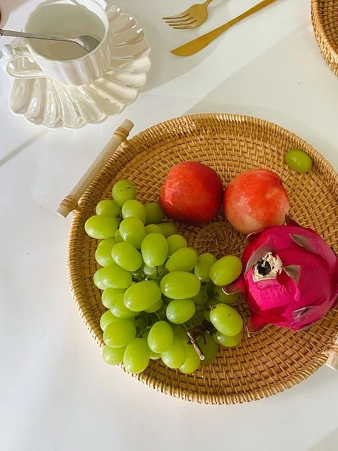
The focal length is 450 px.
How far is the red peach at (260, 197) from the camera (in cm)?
60.8
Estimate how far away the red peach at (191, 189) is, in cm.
62.0
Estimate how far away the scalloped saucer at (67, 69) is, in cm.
70.5
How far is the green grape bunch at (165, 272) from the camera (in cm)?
53.5
